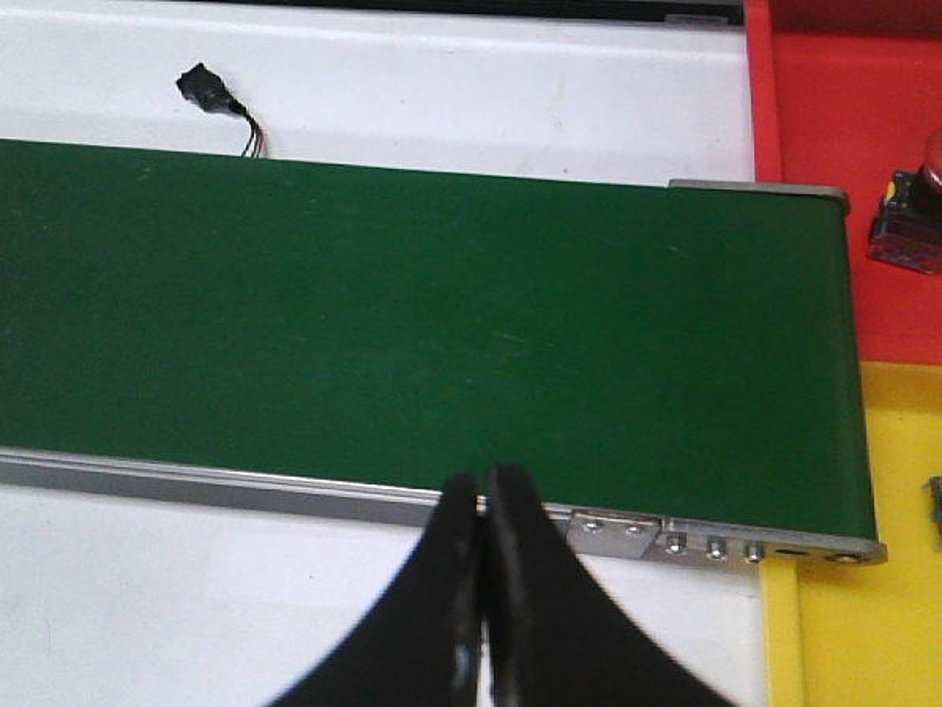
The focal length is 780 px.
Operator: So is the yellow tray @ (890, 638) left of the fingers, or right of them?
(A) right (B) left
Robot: (A)
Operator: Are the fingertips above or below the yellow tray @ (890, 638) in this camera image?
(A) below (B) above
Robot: (B)
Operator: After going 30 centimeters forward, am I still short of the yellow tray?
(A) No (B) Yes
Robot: (A)
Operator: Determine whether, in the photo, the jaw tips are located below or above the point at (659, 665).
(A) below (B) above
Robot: (B)
